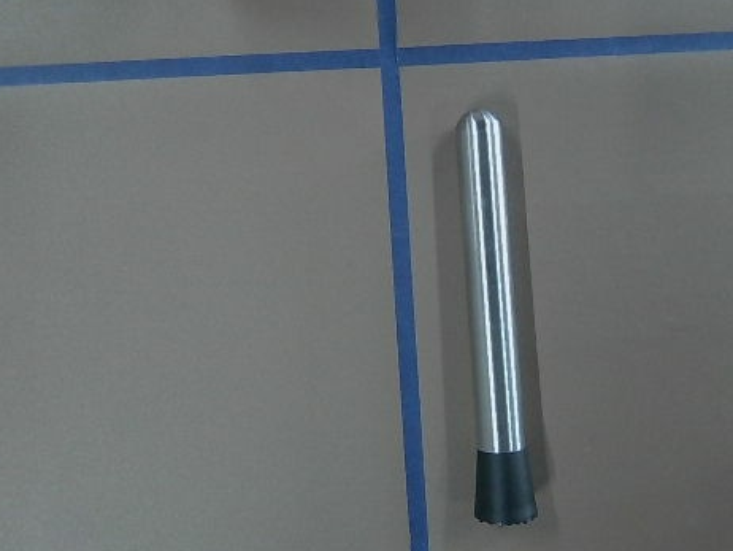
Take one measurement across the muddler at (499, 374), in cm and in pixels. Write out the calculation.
Actual size ~ 20.8 cm
Edges: (487, 111), (506, 525)
Apparent size = sqrt((506 - 487)**2 + (525 - 111)**2) = 414 px
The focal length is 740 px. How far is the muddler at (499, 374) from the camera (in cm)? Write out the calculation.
Distance from the camera = focal length * actual size / apparent size = 740 * 20.8 / 414 = 37.2 cm
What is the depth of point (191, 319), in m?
0.38
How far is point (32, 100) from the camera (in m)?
0.38
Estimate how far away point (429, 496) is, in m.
0.39
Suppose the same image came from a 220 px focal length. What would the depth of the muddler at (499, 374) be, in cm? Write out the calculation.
Distance from the camera = focal length * actual size / apparent size = 220 * 20.8 / 414 = 11.1 cm
